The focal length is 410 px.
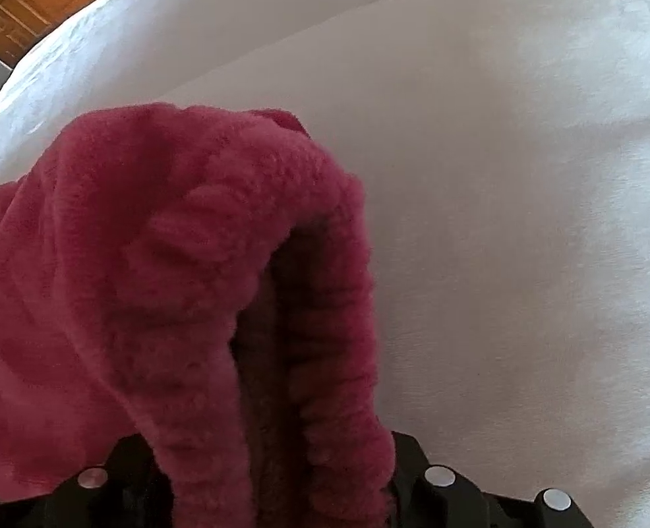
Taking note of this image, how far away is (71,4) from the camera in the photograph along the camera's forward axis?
1.794 metres

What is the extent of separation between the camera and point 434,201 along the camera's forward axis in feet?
0.696

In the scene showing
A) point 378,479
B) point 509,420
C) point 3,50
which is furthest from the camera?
point 3,50

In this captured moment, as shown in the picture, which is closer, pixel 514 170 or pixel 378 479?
pixel 378 479

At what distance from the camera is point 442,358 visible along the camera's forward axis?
0.581 ft

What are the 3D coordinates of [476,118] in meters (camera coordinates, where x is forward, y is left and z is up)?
(0.227, -0.094, 0.089)

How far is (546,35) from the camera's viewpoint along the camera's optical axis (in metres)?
0.228

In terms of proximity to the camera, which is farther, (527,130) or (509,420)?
(527,130)

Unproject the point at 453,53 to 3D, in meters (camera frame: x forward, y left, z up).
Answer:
(0.246, -0.093, 0.146)

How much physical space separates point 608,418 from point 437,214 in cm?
13.3

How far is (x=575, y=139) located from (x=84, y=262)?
0.249 meters

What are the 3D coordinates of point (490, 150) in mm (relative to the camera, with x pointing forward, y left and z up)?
(215, -96, 66)

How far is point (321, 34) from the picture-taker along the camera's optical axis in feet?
0.938

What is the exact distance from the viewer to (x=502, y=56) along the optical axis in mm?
235

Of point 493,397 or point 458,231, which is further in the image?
point 458,231

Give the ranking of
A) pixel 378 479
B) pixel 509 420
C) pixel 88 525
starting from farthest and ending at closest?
pixel 509 420, pixel 378 479, pixel 88 525

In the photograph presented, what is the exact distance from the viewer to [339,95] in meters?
0.263

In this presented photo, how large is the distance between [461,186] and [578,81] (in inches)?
4.97

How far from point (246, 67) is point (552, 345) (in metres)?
0.289

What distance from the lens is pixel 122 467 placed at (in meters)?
0.075

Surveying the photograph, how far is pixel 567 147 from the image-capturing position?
201 millimetres

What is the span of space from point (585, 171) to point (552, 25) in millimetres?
130

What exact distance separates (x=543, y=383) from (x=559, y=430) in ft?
0.073
